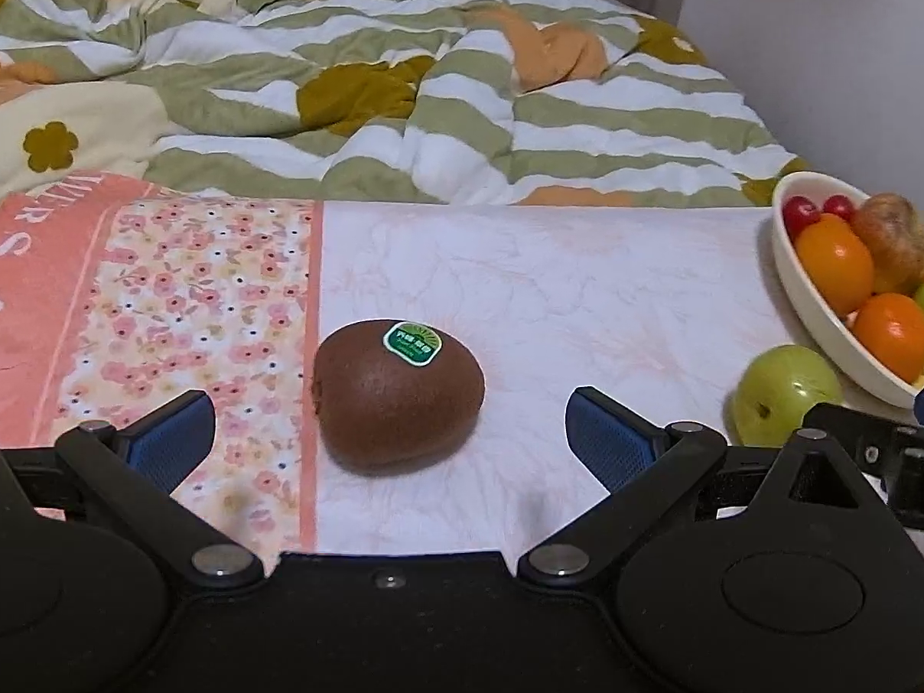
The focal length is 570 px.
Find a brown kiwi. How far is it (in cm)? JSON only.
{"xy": [397, 393], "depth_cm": 18.6}
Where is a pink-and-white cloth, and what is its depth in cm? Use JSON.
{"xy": [546, 284], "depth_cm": 27.4}
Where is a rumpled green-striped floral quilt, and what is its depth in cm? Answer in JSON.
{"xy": [278, 78], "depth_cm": 69.6}
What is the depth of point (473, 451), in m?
0.21
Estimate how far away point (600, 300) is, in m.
0.27
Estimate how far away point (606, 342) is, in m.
0.25
